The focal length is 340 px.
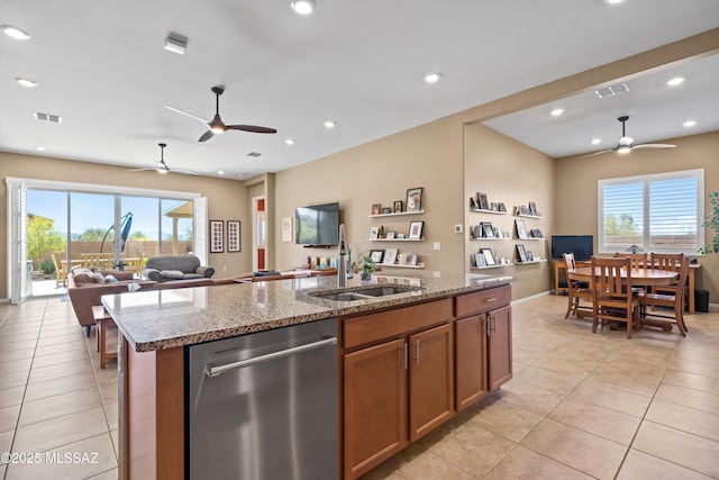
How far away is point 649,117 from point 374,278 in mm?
5091

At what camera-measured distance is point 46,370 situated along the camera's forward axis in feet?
10.2

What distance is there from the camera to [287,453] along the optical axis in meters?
1.33

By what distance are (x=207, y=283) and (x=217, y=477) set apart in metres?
3.15

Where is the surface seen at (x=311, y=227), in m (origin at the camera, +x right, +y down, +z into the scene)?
(-1.01, -0.26, 7.26)

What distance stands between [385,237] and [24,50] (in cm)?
468

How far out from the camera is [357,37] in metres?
2.96

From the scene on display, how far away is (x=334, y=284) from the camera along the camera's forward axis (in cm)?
229

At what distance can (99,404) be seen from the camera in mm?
2506

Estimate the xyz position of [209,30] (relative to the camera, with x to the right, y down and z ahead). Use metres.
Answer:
(-1.24, -1.72, 2.82)

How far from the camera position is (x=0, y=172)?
6.45m

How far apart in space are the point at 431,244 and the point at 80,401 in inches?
168

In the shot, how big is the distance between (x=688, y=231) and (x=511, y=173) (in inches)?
124

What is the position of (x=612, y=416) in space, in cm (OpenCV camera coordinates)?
(169, 117, 228)

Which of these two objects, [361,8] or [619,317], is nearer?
[361,8]

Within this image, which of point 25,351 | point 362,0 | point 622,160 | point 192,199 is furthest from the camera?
point 192,199

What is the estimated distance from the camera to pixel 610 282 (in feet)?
13.5

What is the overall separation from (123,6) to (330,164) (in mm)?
4653

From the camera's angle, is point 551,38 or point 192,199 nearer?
point 551,38

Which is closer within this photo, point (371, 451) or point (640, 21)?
point (371, 451)

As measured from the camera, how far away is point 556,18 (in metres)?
2.72

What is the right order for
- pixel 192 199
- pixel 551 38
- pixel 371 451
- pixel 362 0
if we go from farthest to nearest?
1. pixel 192 199
2. pixel 551 38
3. pixel 362 0
4. pixel 371 451

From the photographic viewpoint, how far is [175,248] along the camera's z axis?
8836mm
